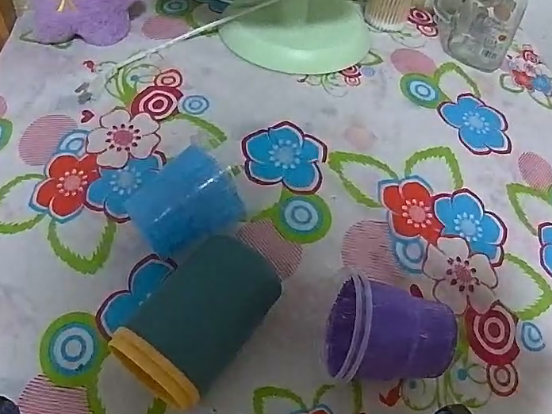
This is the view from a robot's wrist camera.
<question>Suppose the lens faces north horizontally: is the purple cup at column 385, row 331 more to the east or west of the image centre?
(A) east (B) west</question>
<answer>A</answer>
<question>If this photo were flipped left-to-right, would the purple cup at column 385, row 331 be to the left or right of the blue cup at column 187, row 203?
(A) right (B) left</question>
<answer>B</answer>
